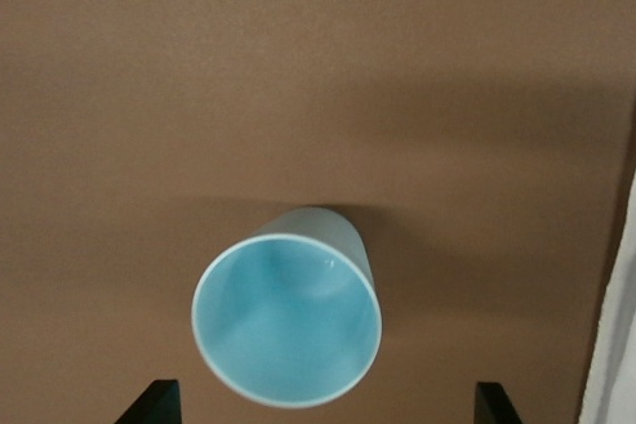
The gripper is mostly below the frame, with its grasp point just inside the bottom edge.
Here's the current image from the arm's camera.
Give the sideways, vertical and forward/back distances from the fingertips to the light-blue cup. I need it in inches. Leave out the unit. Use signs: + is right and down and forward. [-1.2, -0.2, +4.4]
